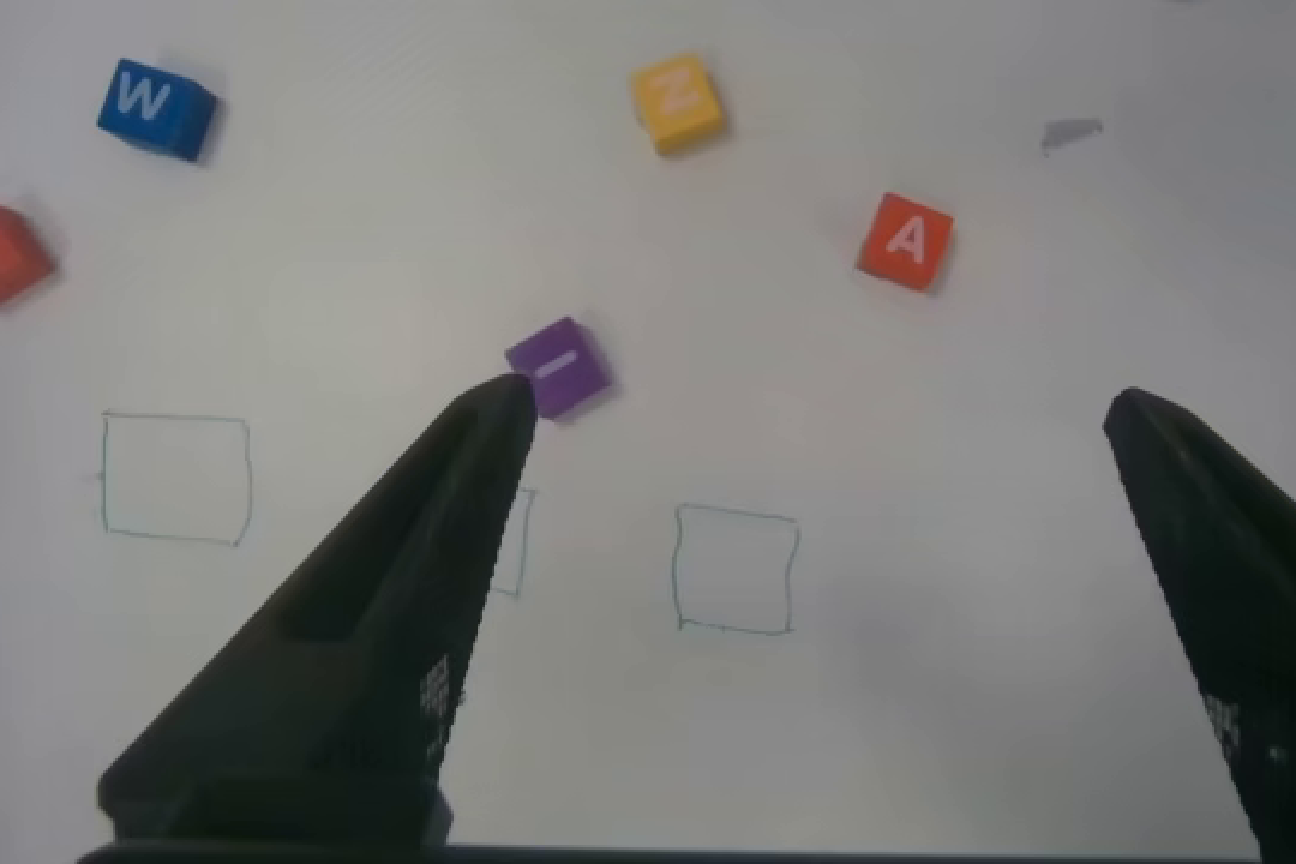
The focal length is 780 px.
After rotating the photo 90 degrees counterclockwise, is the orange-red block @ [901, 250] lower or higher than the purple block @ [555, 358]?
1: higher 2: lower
1
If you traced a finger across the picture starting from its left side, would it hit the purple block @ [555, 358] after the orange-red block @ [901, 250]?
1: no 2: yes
1
